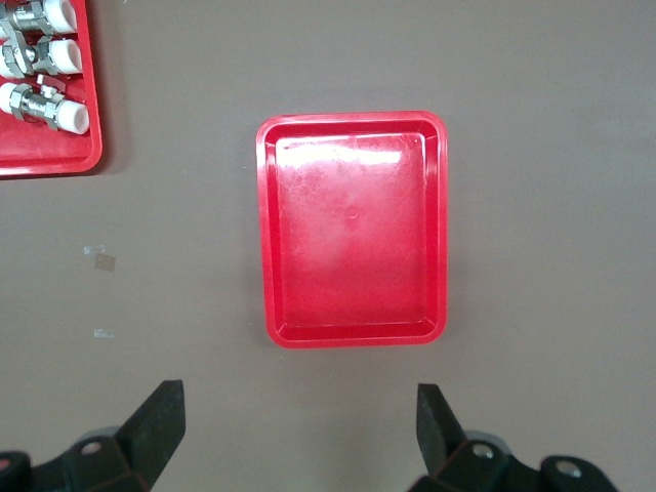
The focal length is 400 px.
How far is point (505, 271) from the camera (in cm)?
59.8
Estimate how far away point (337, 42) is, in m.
0.556
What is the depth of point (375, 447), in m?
0.636
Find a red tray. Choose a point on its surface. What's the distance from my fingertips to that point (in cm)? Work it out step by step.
Where the fingertips would meet: at (304, 392), depth ~ 16.4 cm
Red tray: at (352, 185), depth ~ 57.9 cm
Ahead = object depth - fingertip depth = 57.9 - 16.4 = 41.5 cm
Right of the fingertips ~ 4.2 cm
Down from the fingertips ~ -15.1 cm
Distance = sqrt(ahead**2 + right**2 + down**2) = sqrt(41.5**2 + 4.2**2 + (-15.1)**2) = 44.4 cm
